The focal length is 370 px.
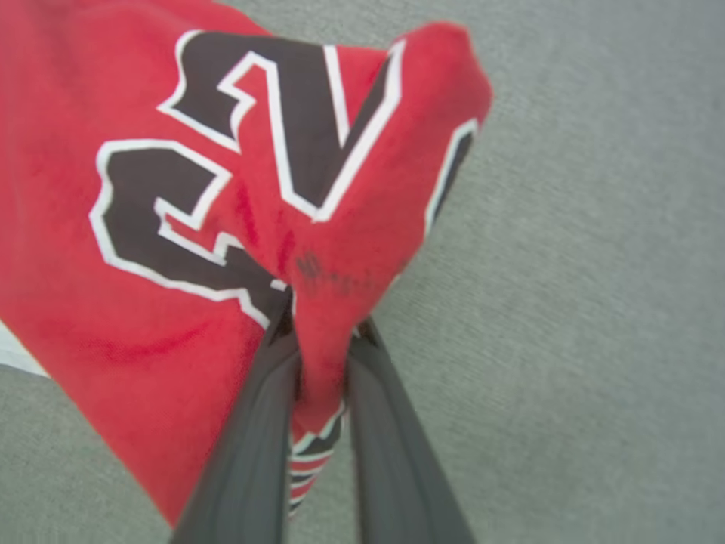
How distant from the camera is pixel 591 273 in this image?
17.4 cm

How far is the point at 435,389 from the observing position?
156 millimetres

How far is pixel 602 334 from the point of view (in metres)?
0.172

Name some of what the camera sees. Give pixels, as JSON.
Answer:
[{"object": "red cloth", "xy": [198, 188]}]

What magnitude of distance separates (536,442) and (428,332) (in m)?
0.065

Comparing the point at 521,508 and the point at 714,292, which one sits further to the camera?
the point at 714,292

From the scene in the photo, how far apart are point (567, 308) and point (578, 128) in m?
0.084

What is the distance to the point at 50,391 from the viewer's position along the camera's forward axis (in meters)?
0.134

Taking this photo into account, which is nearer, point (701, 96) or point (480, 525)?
point (480, 525)

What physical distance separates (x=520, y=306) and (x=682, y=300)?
0.081 meters

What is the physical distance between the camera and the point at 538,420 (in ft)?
0.535

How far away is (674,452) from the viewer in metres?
0.175

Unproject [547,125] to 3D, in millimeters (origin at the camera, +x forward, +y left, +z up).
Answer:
(179, -84, 67)

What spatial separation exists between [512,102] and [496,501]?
174mm

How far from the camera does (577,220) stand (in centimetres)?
17.5

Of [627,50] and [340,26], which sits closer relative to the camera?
[340,26]

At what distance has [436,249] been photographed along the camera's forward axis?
6.34 inches

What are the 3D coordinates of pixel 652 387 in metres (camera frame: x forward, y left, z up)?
(0.175, -0.127, -0.051)
